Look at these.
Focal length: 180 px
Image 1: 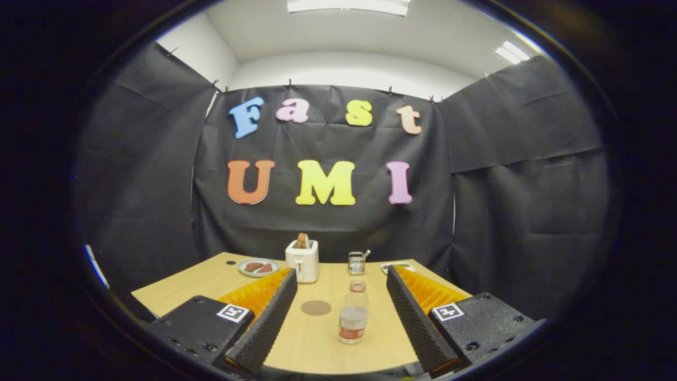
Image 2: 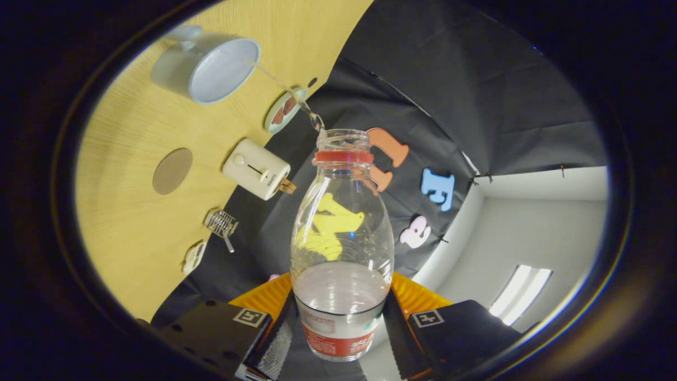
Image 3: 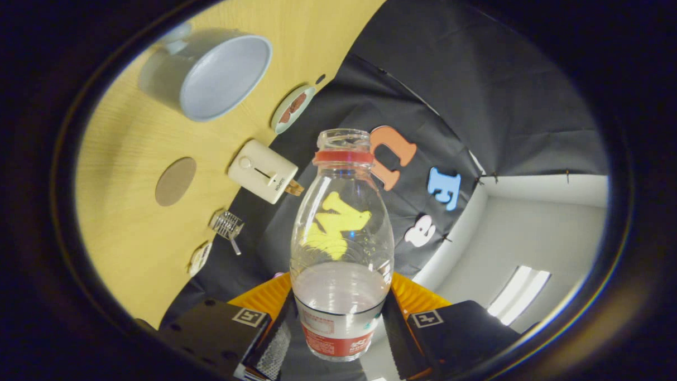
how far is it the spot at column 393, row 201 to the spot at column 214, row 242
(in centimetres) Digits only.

98.7

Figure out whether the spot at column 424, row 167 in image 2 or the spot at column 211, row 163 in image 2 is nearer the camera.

spot at column 211, row 163 in image 2

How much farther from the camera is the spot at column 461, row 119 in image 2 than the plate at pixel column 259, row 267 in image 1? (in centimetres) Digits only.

12.0

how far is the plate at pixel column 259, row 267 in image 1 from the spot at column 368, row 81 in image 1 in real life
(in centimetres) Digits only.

168.7

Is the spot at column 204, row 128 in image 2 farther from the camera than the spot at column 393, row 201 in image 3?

no

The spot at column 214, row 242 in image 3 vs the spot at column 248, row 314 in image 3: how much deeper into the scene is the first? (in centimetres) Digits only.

66.2

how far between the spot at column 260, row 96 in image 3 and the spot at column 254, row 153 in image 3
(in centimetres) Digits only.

15.8

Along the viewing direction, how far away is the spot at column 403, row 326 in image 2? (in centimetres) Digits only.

5.7

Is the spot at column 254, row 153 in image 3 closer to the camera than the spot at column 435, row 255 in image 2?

yes

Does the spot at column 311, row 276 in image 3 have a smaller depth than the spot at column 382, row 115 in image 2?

yes

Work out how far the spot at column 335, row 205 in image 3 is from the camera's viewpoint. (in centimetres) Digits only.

8.5

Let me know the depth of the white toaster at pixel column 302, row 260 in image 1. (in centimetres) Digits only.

62.1

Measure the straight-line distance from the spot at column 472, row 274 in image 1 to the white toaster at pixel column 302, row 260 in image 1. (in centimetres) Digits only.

105.2

